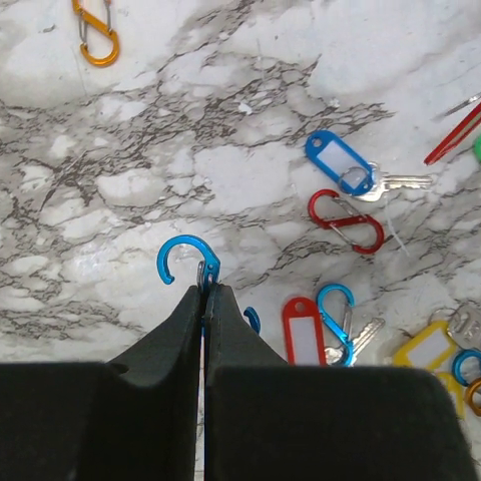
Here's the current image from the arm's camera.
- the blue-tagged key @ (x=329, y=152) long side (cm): 4.9
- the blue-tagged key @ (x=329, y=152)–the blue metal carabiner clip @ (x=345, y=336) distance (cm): 11.0
